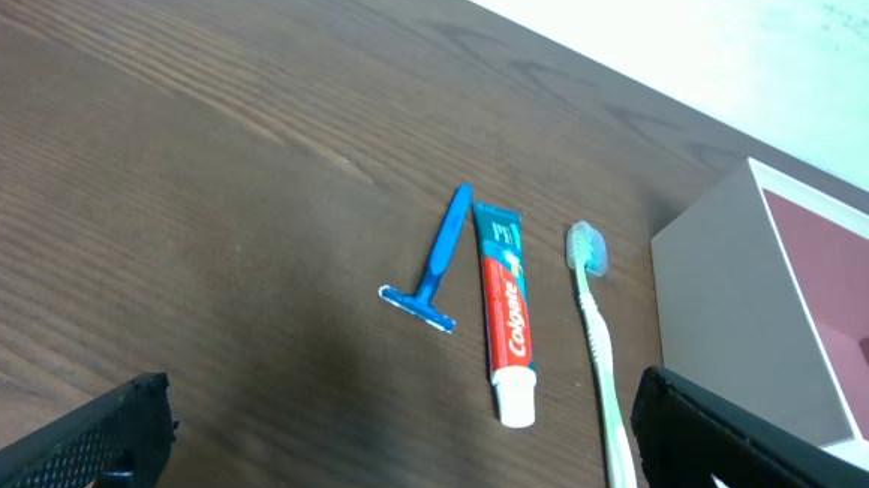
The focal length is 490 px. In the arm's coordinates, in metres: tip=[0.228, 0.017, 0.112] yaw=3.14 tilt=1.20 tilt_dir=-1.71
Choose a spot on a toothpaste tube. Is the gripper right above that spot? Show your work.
Toothpaste tube: pixel (498, 222)
Going straight down, the gripper lands: below the image
Gap right in the image ≈ 0.113 m
Gap up in the image ≈ 0.173 m
Image right, in the arm's axes = (cos(yaw), sin(yaw)) = (cos(3.14), sin(3.14)) = (-1.000, 0.002)
Image up, in the arm's axes = (-sin(yaw), cos(yaw)) = (-0.002, -1.000)
Move = gap right × image right + gap up × image up = 0.113 × (-1.000, 0.002) + 0.173 × (-0.002, -1.000) = (-0.113, -0.173) m
New position = tip + move = (0.228, 0.017) + (-0.113, -0.173) = (0.115, -0.156) m
Length of the move = √((-0.113)² + (-0.173)²) = 0.207 m
Lined up (within 0.02 m)? 0.207 ≥ 0.02, so no
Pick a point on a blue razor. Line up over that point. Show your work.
Blue razor: pixel (414, 304)
Going straight down, the gripper lands: below the image
Gap right in the image ≈ 0.056 m
Gap up in the image ≈ 0.103 m
Image right, in the arm's axes = (cos(yaw), sin(yaw)) = (cos(3.14), sin(3.14)) = (-1.000, 0.002)
Image up, in the arm's axes = (-sin(yaw), cos(yaw)) = (-0.002, -1.000)
Move = gap right × image right + gap up × image up = 0.056 × (-1.000, 0.002) + 0.103 × (-0.002, -1.000) = (-0.056, -0.103) m
New position = tip + move = (0.228, 0.017) + (-0.056, -0.103) = (0.172, -0.086) m
Length of the move = √((-0.056)² + (-0.103)²) = 0.117 m
Lined up before moving (within 0.02 m)? 0.117 ≥ 0.02, so no
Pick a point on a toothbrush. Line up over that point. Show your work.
Toothbrush: pixel (585, 240)
Going straight down, the gripper lands: below the image
Gap right in the image ≈ 0.179 m
Gap up in the image ≈ 0.175 m
Image right, in the arm's axes = (cos(yaw), sin(yaw)) = (cos(3.14), sin(3.14)) = (-1.000, 0.002)
Image up, in the arm's axes = (-sin(yaw), cos(yaw)) = (-0.002, -1.000)
Move = gap right × image right + gap up × image up = 0.179 × (-1.000, 0.002) + 0.175 × (-0.002, -1.000) = (-0.179, -0.175) m
New position = tip + move = (0.228, 0.017) + (-0.179, -0.175) = (0.049, -0.158) m
Length of the move = √((-0.179)² + (-0.175)²) = 0.250 m
Lined up before moving (within 0.02 m)? 0.250 ≥ 0.02, so no
